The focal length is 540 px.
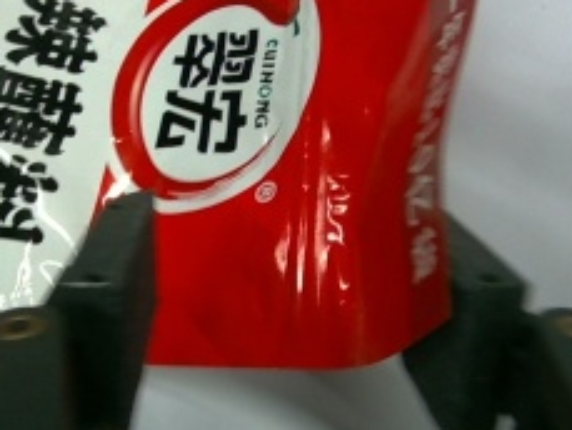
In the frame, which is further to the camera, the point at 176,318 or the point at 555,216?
the point at 555,216

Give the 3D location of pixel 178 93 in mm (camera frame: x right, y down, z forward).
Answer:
(-31, -35, 152)

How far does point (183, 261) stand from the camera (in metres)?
0.128

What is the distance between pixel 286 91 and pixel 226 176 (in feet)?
0.098

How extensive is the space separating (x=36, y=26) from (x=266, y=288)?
0.107 meters

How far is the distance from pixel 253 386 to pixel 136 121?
0.077m

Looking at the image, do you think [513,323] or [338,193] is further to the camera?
[338,193]

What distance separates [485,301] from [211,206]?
0.252ft

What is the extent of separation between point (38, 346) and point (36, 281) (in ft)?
0.235

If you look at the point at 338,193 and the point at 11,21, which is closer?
the point at 338,193

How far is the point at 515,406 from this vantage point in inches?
2.96

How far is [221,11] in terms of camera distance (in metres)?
0.164

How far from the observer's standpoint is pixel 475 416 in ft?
0.264

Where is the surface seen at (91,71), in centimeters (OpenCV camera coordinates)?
(-5.8, -4.2, 15.3)

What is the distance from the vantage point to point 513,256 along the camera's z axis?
14.1 centimetres

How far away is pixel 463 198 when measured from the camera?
0.147 metres

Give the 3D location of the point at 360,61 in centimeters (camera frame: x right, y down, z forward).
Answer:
(1.9, -4.0, 14.5)

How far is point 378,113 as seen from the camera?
0.439 feet

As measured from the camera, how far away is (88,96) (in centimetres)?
14.9

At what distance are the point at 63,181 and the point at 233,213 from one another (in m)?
0.046

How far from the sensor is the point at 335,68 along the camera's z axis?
14.7 centimetres

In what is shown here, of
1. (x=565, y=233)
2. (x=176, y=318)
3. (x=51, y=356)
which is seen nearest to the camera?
(x=51, y=356)

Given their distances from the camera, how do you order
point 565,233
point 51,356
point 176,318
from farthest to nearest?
point 565,233, point 176,318, point 51,356
